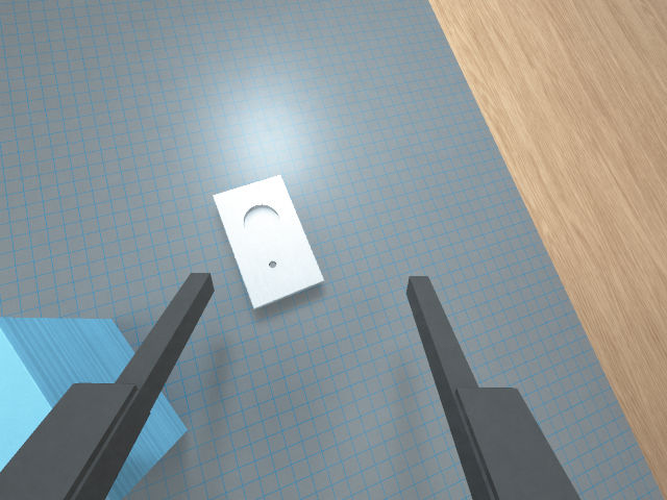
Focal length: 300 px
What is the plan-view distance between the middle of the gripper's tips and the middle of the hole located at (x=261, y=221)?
Roughly 2.1 in
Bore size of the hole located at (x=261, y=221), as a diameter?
Roughly 0.9 in
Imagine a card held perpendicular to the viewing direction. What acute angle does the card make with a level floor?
Roughly 16°
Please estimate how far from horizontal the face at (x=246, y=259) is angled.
Roughly 0°
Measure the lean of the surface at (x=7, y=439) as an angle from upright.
Roughly 90°
